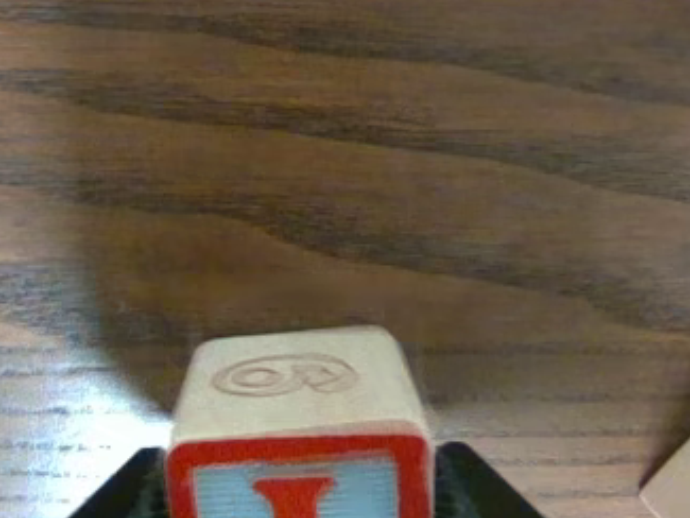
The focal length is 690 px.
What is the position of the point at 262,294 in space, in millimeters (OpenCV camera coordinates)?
(-13, 5, 103)

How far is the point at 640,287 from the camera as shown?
0.356ft

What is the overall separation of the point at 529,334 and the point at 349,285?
0.03 m

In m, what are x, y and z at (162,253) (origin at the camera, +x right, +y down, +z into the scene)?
(-0.027, -0.001, 0.100)

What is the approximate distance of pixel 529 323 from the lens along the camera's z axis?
4.27 inches

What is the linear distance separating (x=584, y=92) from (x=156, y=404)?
7.9 centimetres

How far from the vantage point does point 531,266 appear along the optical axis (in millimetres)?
106

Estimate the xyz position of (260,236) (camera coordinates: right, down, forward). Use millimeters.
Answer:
(-13, -3, 101)

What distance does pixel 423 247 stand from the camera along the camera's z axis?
0.341 ft

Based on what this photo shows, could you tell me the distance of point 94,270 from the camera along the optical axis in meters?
0.10

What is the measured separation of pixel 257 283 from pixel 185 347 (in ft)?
0.05

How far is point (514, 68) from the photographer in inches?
3.88

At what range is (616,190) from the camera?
10.4 cm

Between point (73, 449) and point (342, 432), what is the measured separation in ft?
0.17

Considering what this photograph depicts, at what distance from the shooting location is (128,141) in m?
0.10

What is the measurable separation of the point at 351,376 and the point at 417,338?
2.1cm

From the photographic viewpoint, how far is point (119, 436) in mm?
107

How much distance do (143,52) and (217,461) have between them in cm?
5.6
